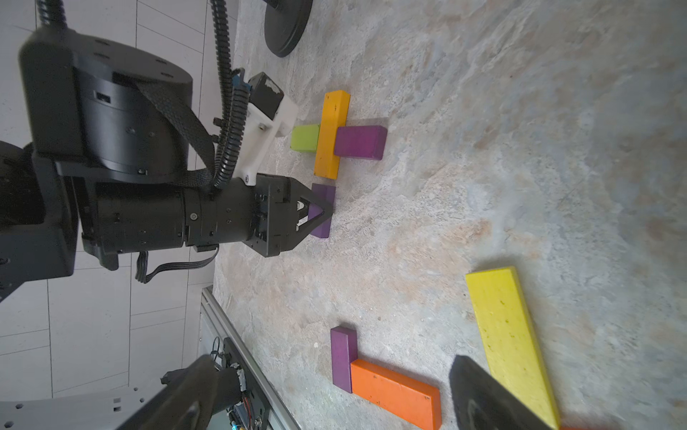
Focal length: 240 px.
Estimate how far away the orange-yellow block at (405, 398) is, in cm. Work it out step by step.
Actual span ≈ 9.1 cm
Edges: (351, 377), (441, 412)
Span in the image = √((441 − 351)² + (412 − 377)²) = 97 px
Depth = focal length × actual span / span in the image = 240 × 9.1 / 97 = 22.5 cm
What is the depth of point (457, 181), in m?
0.20
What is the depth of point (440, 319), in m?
0.20
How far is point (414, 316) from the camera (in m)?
0.22
